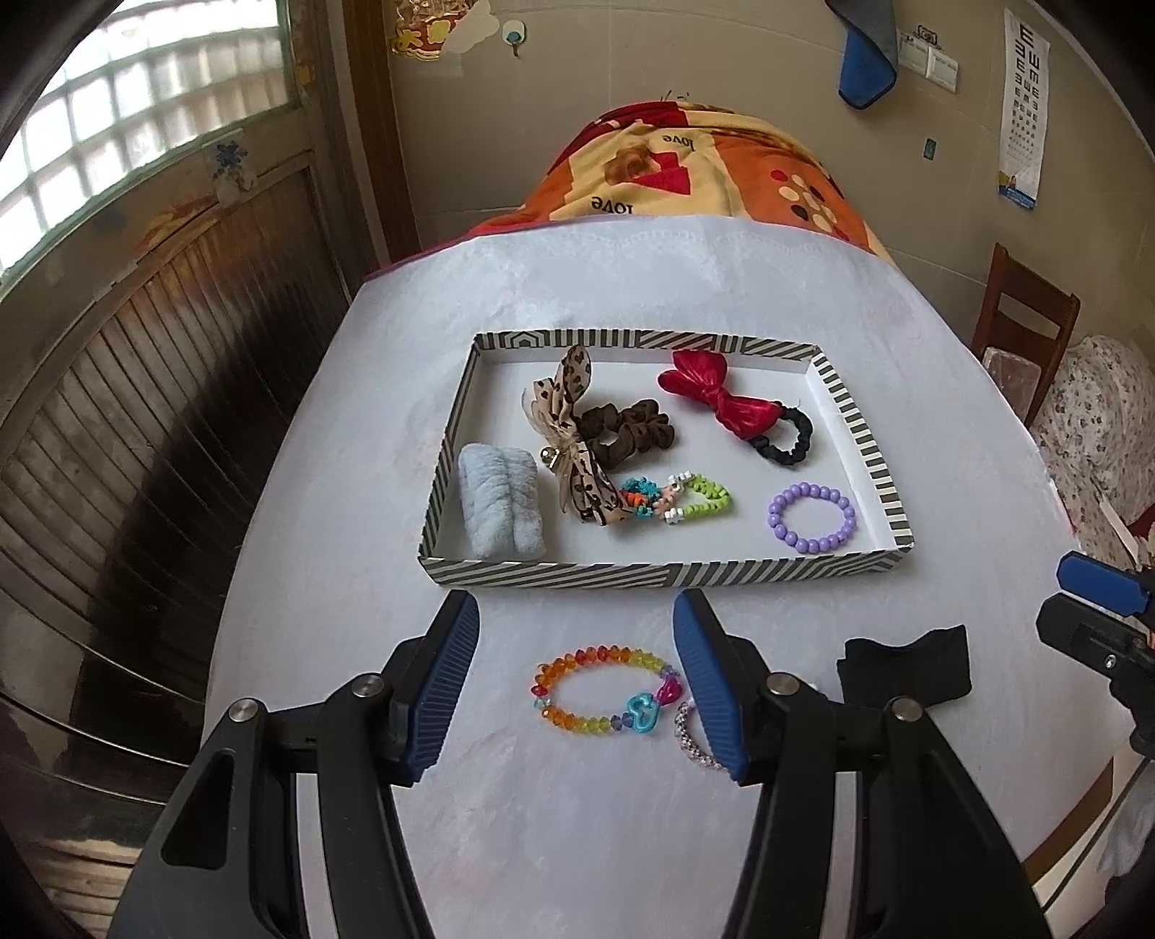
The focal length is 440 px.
**What does the pale blue fluffy scrunchie measure across? I need it in cm.**
roughly 4.7 centimetres

**hey which is further back, the pale blue fluffy scrunchie or the striped tray**
the striped tray

**How far from the camera would you say the white cloth at [539, 829] is? I need it in cm.**
roughly 18.2 centimetres

